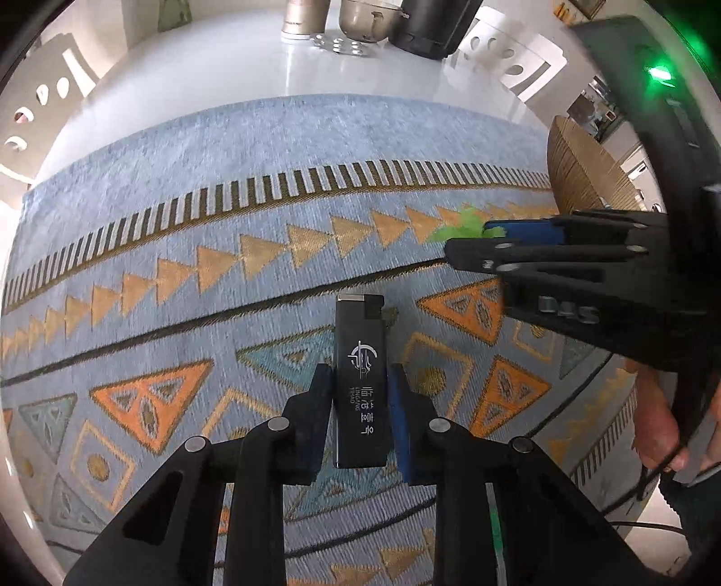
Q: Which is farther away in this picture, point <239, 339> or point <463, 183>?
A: point <463, 183>
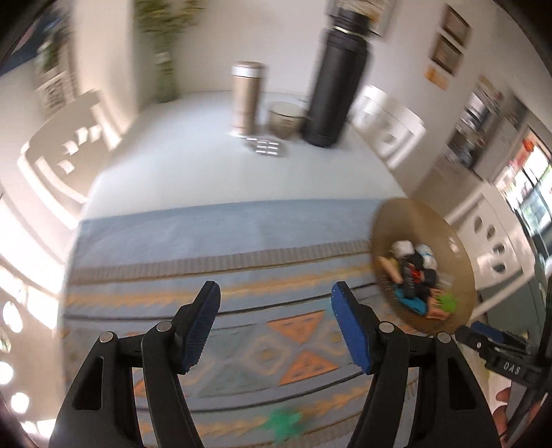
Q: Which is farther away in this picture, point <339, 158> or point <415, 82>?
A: point <415, 82>
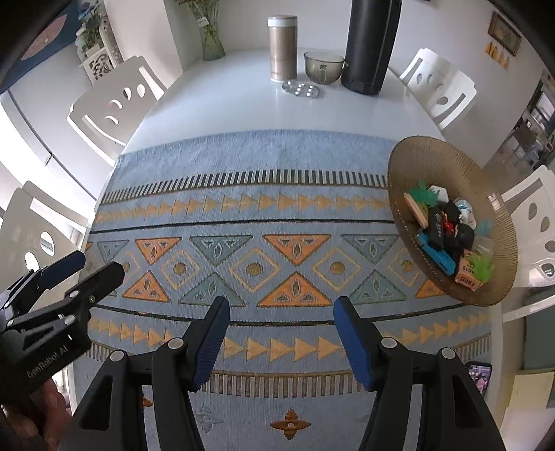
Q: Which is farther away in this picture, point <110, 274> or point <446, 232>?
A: point <446, 232>
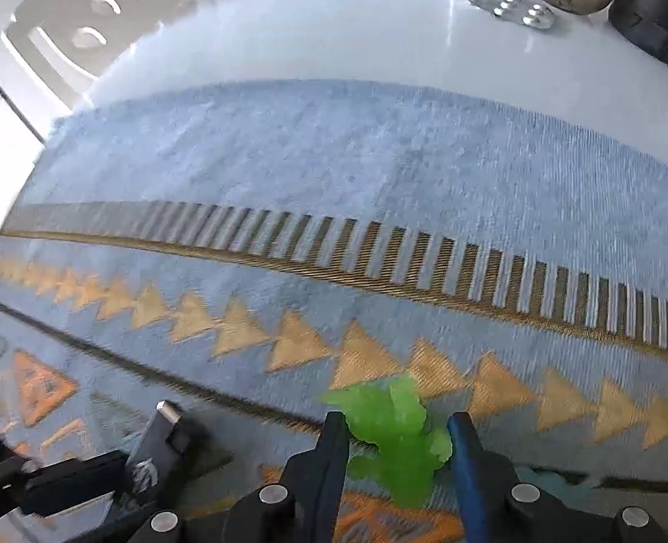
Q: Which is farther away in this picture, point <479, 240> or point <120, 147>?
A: point <120, 147>
